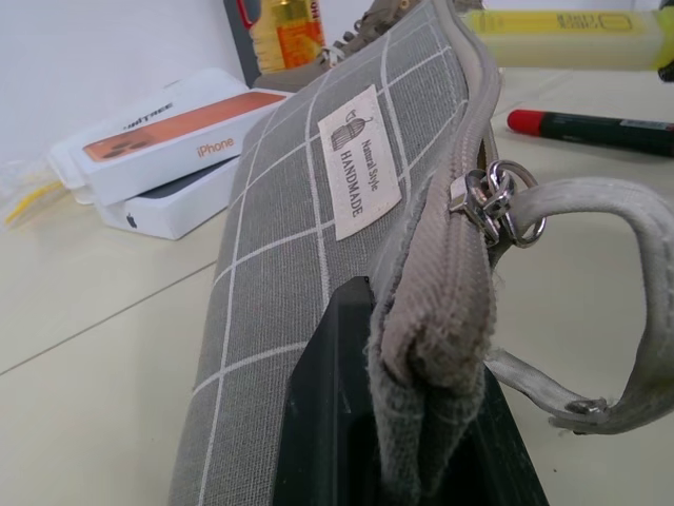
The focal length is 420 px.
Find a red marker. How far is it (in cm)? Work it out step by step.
Location: (595, 127)
Edge pixels: (589, 143), (593, 116)
Span in pixels = √((593 - 589)² + (143 - 116)²) = 27 px
True span ≈ 1.9 cm
Distance = focal length · true span / span in pixels = 420 · 1.9 / 27 = 29.6 cm
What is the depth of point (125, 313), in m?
0.22
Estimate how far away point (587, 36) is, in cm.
17.6
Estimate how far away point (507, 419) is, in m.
0.06
